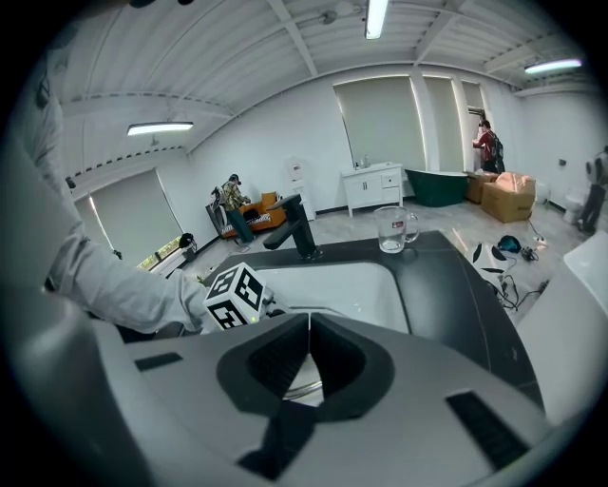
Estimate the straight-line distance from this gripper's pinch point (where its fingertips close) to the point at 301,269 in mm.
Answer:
292

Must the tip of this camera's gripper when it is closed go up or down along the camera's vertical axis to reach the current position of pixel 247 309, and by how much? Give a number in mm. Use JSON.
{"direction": "down", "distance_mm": 36}

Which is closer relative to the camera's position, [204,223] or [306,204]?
[306,204]

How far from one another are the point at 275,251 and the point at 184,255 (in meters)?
3.67

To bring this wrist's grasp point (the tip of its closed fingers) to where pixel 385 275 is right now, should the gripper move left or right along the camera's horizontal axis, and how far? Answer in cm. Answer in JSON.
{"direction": "right", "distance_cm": 17.8}

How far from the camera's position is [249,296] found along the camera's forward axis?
0.19 meters

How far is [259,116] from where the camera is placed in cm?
219.7

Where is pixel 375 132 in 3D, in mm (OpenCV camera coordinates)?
(1202, -1998, 2063)

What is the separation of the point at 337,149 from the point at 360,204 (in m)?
1.09

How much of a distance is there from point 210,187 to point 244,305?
4190mm

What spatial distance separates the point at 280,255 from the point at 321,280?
165 mm

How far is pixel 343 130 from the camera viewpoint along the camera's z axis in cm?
212.9

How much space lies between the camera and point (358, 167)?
233.5 cm

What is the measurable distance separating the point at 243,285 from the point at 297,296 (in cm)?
25.0

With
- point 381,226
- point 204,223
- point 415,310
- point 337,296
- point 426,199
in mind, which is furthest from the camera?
point 204,223

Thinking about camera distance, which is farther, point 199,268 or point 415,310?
point 199,268

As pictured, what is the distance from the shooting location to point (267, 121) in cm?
223.4

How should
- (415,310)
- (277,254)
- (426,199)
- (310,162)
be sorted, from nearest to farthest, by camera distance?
(415,310), (277,254), (426,199), (310,162)

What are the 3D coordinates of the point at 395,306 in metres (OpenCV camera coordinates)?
(0.163, 0.118, 0.233)

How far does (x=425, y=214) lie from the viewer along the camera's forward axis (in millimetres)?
1842

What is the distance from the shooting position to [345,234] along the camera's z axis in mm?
2006

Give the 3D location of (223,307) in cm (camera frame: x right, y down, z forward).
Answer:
(-11.4, 8.6, 16.6)

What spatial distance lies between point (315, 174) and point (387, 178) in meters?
1.30

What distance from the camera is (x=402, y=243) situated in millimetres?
292

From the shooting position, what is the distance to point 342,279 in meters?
0.37

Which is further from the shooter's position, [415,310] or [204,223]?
[204,223]

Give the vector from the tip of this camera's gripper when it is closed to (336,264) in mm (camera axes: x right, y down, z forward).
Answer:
(80, 2, 261)
